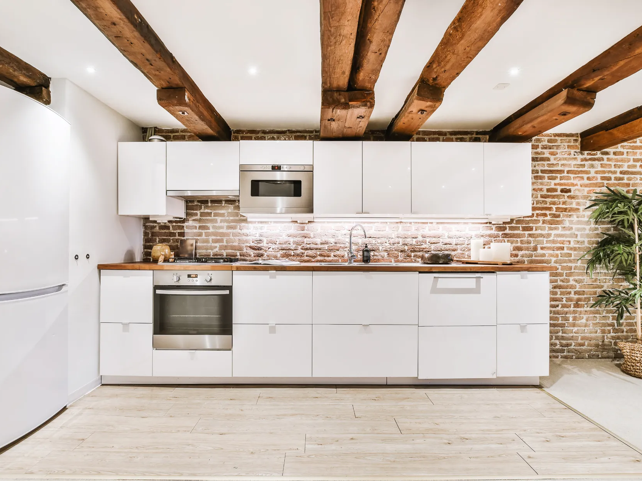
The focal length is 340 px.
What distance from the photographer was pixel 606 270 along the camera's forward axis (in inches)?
131

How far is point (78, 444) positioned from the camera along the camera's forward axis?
2.00 meters

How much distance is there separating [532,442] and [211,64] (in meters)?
3.13

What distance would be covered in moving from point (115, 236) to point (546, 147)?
4324 millimetres

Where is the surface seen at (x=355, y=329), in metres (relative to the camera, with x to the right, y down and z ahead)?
(0.29, 0.73, 2.76)

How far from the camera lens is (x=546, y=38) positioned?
75.5 inches

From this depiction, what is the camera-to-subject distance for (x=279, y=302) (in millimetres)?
2778

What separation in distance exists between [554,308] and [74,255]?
4393 millimetres

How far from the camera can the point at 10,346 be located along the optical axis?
194 centimetres

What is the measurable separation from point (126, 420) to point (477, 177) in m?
3.40

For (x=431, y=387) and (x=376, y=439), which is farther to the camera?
(x=431, y=387)

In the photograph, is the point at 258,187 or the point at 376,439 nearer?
the point at 376,439

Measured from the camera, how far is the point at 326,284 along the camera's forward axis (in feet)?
9.10

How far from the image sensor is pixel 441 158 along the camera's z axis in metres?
3.12

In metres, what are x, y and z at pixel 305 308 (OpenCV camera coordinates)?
(-0.13, 0.56, 2.77)

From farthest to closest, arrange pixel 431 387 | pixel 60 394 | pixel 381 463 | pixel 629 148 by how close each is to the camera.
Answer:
pixel 629 148, pixel 431 387, pixel 60 394, pixel 381 463

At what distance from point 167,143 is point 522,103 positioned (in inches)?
125

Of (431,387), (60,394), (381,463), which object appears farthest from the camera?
(431,387)

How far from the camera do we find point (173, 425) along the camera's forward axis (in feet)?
7.24

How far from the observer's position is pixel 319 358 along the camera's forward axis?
276 cm

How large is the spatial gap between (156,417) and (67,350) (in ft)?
2.60

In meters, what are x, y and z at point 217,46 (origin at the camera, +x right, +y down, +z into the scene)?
(-0.63, -1.18, 2.06)

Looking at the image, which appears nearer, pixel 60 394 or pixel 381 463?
pixel 381 463
